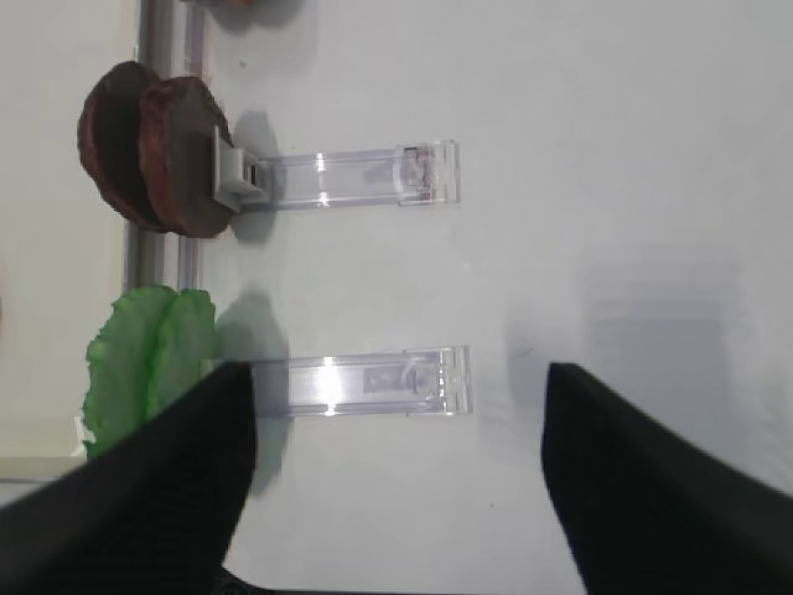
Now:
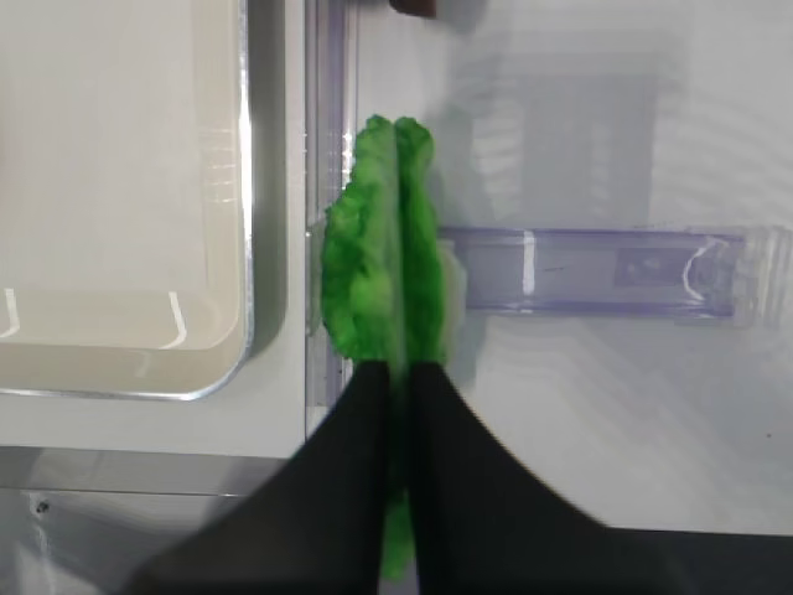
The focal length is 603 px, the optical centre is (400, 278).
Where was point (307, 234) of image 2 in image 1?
hidden
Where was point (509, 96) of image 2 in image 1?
[288, 279]
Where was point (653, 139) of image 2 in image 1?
[374, 297]
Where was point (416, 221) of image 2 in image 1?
[155, 329]
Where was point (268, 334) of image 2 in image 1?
hidden
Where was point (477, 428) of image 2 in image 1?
on the gripper
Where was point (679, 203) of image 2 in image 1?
[397, 335]
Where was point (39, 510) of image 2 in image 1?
out of view
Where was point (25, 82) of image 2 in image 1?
[21, 294]
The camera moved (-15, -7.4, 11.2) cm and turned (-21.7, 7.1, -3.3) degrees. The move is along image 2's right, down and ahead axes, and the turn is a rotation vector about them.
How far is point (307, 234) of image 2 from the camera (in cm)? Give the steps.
Match in image 1: hidden, so can't triangulate
Depth by eye ≈ 23.6 cm
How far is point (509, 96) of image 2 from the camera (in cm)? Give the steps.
Match in image 1: (288, 279)
Lens distortion: small
With the camera's turn undone = (288, 279) rotated by (21.7, -7.1, 3.3) degrees = (203, 25)
Disparity in x = 203 − 509 = -306 px
Pixels from centre = 203 − 400 = -197 px
Depth = (focal length × move right − pixels from centre × move ahead) ÷ disparity = (603 × (-15) − (-197) × 11.2) ÷ (-306) = (-9045 − (-2206.4)) ÷ (-306) = -6838.6 ÷ (-306) = 22.3 cm
